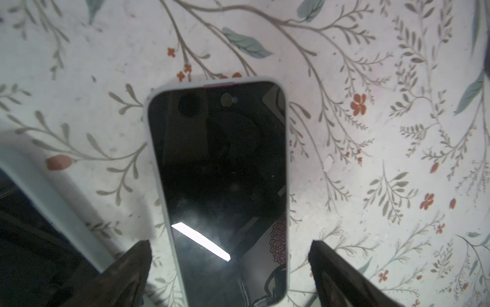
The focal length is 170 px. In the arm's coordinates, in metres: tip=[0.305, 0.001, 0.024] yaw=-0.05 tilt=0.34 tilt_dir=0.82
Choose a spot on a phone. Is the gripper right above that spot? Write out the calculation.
Phone: pixel (217, 130)
Going straight down, the gripper lands at: (224, 236)
Gap right in the picture ≈ -0.005 m
Gap up in the picture ≈ 0.061 m
Picture right, in the arm's axes = (cos(yaw), sin(yaw)) = (cos(-0.05), sin(-0.05)) = (0.999, -0.050)
Picture up, in the arm's axes = (-sin(yaw), cos(yaw)) = (0.050, 0.999)
Move = gap right · picture right + gap up · picture up = -0.005 · (0.999, -0.050) + 0.061 · (0.050, 0.999) = (-0.002, 0.061) m
New position = tip + move = (0.305, 0.001) + (-0.002, 0.061) = (0.303, 0.062) m
Distance to move = √((-0.002)² + 0.061²) = 0.061 m
Lined up (within 0.02 m)? 0.061 ≥ 0.02, so no
